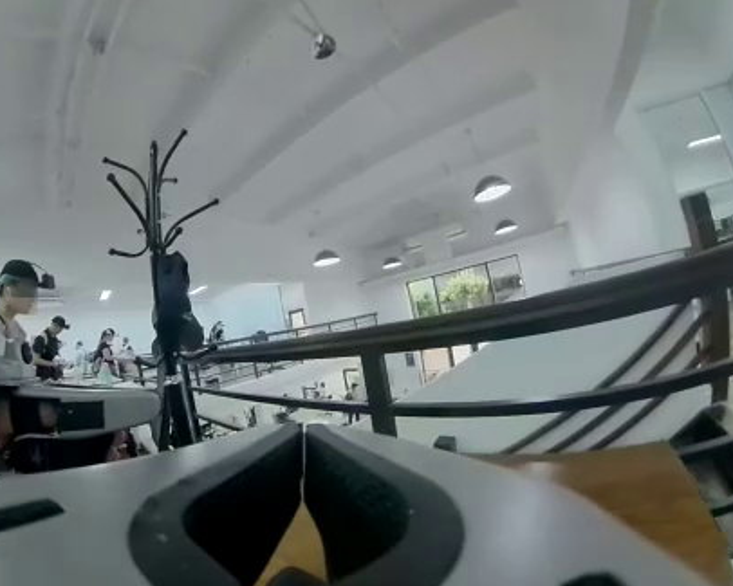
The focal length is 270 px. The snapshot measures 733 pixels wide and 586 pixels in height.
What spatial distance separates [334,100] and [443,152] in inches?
88.45

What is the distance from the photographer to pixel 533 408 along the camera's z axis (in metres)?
0.578

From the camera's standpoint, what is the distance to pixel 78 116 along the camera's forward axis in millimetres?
1559

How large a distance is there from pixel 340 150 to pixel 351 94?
43.14 inches

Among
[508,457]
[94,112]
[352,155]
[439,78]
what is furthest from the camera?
[352,155]

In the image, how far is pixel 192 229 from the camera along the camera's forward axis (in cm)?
452.6

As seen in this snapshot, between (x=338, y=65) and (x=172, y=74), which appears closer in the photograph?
(x=172, y=74)

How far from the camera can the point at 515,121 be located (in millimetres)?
3913

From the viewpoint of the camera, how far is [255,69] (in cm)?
224.6

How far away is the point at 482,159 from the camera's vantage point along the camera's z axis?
4.834 meters

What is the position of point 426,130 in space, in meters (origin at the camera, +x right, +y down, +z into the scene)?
(1.040, -2.519, 3.997)

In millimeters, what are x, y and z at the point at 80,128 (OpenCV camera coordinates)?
(-3104, -1957, 1702)

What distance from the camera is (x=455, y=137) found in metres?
4.188

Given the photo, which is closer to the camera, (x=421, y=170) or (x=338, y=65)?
(x=338, y=65)

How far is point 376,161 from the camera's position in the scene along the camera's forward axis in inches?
172.89

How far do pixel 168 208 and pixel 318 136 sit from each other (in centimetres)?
286.1

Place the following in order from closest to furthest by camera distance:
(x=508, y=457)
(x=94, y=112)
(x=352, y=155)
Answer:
(x=508, y=457), (x=94, y=112), (x=352, y=155)

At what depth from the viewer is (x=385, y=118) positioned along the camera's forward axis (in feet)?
11.807

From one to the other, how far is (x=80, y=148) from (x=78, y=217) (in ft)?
5.259

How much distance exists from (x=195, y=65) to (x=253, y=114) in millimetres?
990

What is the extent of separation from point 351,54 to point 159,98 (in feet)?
7.187

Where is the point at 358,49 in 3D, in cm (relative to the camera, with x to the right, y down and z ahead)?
(6.0, -266.0, 242.8)

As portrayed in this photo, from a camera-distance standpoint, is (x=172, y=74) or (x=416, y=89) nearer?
(x=172, y=74)
